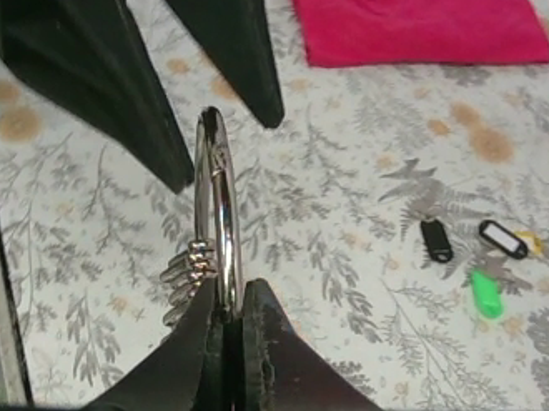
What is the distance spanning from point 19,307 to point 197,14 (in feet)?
1.026

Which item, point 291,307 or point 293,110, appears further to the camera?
point 293,110

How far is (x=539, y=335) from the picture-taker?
0.551 m

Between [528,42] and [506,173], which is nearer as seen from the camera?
[506,173]

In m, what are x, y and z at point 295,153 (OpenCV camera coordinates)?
(0.018, -0.047, 0.601)

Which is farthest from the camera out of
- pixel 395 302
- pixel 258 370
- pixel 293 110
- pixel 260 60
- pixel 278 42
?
pixel 278 42

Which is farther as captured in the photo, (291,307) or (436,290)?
(436,290)

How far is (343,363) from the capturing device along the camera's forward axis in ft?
1.644

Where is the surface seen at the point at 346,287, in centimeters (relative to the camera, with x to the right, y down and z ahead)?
(5.9, 6.7, 53.7)

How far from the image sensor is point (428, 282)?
557mm

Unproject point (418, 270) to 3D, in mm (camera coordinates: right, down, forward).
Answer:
(122, 55, 561)

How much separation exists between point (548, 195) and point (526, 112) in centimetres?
10.5

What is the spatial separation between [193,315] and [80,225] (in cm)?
42.5

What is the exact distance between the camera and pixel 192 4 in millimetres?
243

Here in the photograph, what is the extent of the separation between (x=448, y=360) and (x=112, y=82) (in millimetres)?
401

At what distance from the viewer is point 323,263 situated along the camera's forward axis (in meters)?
0.544

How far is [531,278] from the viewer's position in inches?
22.86

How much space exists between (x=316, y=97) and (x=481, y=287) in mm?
236

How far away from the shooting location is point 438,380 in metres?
0.510

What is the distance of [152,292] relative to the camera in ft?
1.637

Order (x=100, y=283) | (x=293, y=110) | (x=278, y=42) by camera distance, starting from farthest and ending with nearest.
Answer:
1. (x=278, y=42)
2. (x=293, y=110)
3. (x=100, y=283)

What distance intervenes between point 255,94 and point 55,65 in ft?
0.237

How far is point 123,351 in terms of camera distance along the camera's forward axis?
0.469 meters
